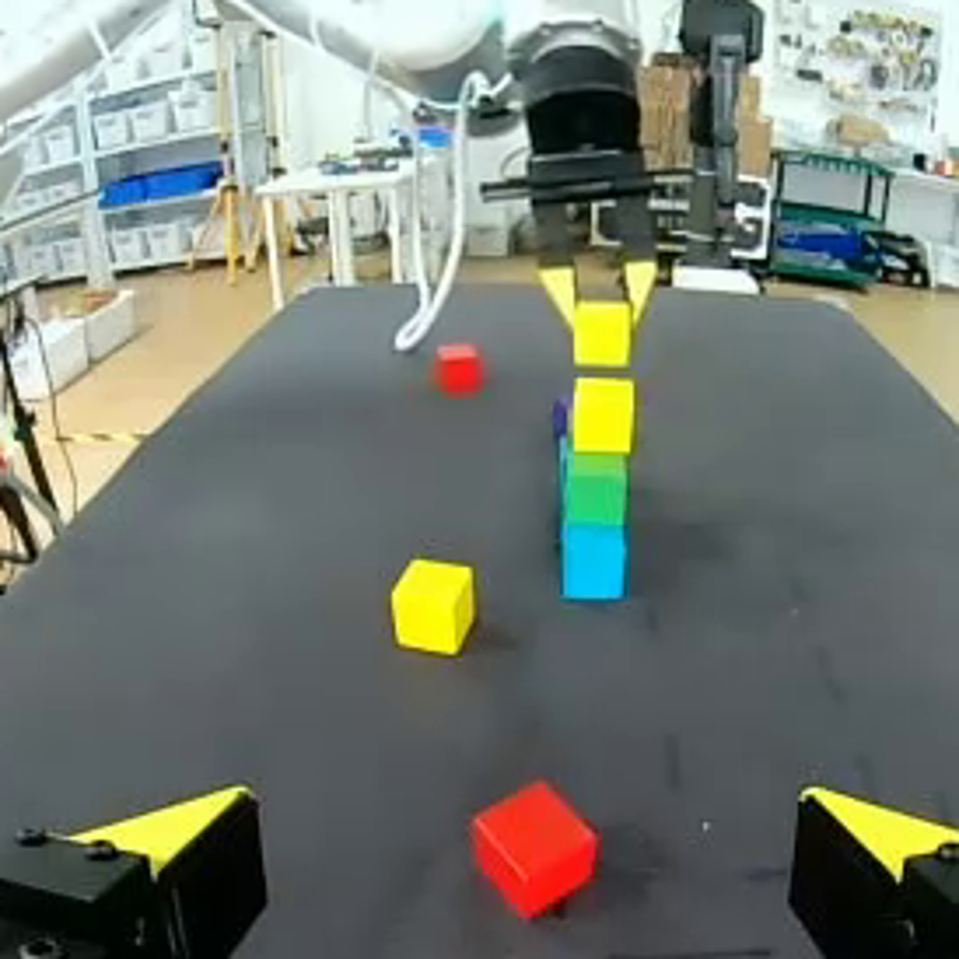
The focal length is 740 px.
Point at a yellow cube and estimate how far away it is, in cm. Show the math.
Position in the image: (435, 600)
Edges: (434, 561), (434, 652)
Span in pixels = 652 - 561 = 91 px
Physical span ≈ 4.3 cm
Depth = focal length × physical span / span in pixels = 740 × 4.3 / 91 = 35.0 cm
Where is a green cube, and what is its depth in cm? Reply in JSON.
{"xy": [589, 477], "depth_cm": 36.9}
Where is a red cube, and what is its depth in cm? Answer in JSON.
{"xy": [537, 845], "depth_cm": 22.7}
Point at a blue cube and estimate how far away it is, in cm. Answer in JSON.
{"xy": [589, 547], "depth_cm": 37.1}
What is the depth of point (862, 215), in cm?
387.7
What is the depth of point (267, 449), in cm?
51.2
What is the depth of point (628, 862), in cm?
25.4
